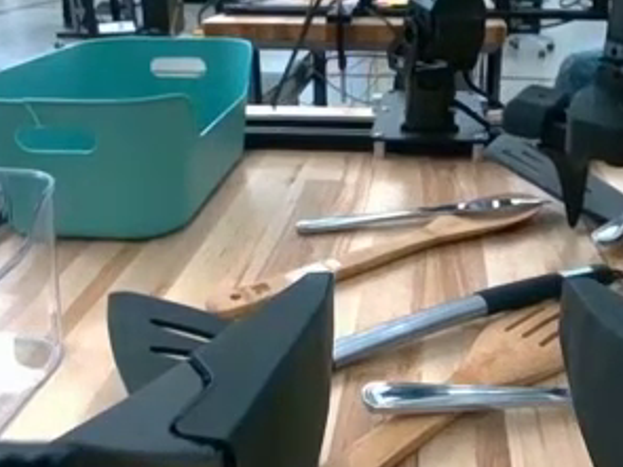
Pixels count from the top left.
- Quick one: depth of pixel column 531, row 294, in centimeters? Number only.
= 44.7
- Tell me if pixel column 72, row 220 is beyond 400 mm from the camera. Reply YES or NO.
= YES
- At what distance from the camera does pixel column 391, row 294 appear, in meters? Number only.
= 0.474
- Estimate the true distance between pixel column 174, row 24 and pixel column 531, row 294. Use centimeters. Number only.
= 394.2
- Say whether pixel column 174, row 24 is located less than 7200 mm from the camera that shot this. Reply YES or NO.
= YES
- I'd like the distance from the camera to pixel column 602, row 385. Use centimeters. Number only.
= 8.7
